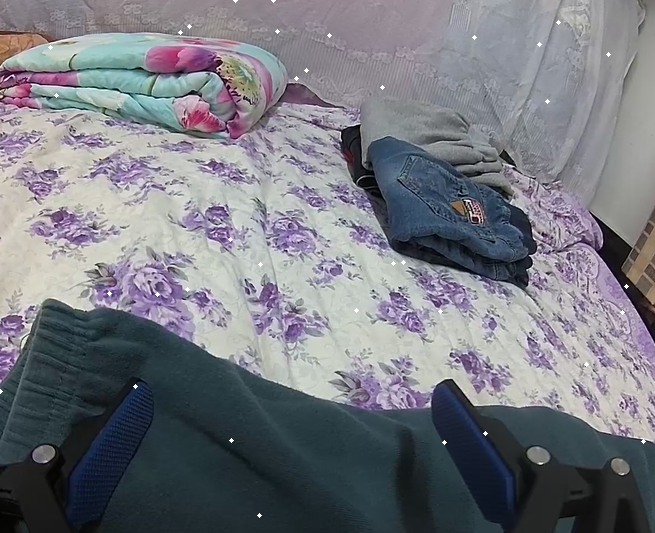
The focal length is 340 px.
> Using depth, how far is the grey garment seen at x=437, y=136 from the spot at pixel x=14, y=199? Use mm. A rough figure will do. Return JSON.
{"result_mm": 539}
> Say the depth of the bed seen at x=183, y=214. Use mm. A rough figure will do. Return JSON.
{"result_mm": 209}
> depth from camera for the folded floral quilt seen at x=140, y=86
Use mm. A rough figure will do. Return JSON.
{"result_mm": 344}
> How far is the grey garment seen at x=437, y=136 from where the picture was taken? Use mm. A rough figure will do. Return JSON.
{"result_mm": 495}
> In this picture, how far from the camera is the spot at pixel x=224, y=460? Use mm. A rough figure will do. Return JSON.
{"result_mm": 88}
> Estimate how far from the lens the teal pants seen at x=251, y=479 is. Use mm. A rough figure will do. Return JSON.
{"result_mm": 86}
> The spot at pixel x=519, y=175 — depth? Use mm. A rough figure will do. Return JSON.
{"result_mm": 792}
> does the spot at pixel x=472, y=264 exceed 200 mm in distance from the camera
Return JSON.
{"result": true}
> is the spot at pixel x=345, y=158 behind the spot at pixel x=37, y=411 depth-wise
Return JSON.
{"result": true}
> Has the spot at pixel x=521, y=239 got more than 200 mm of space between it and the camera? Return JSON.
{"result": true}
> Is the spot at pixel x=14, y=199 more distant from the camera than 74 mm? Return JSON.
{"result": true}
